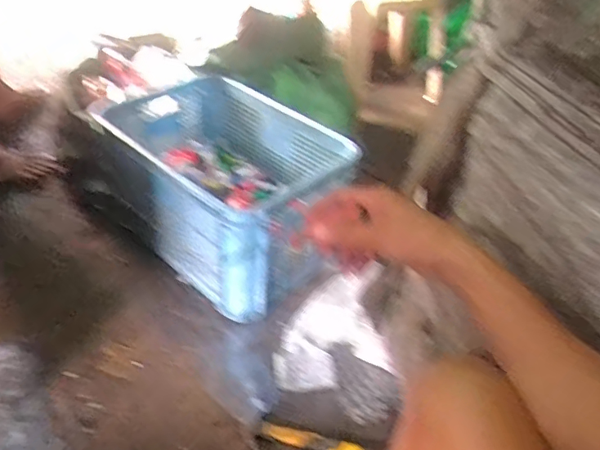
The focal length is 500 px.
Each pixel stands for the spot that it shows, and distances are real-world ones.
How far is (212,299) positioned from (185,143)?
0.44m

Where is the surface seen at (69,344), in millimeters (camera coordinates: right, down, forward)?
(-459, 237, 987)

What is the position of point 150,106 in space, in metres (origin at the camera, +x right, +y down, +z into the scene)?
(-0.388, -0.308, 1.292)

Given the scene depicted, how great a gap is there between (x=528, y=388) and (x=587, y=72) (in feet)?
0.90

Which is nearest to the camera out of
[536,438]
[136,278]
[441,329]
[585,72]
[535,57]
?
[536,438]

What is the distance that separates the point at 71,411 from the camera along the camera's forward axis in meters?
0.88

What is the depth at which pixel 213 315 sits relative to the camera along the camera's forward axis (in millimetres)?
1067

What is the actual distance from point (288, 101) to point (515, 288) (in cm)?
106.1

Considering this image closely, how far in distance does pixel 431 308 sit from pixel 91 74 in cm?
106.8

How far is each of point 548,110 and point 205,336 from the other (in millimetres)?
792

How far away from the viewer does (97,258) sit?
116.5cm

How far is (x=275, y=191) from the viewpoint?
124.9 cm

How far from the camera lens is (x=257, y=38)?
1222 millimetres

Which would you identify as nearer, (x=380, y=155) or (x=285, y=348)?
(x=285, y=348)

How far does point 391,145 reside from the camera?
1.42 meters

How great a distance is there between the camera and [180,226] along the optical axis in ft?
3.37

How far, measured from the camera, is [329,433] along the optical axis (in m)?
0.92

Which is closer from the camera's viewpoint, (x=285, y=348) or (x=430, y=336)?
(x=430, y=336)

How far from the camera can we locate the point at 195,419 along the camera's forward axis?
0.90 m

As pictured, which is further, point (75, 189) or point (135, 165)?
point (75, 189)

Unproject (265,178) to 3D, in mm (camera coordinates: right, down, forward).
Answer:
(-90, -119, 1279)

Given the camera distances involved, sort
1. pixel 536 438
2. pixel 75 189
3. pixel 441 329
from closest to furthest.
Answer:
pixel 536 438 → pixel 441 329 → pixel 75 189

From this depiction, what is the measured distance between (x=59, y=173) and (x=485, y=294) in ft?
4.08
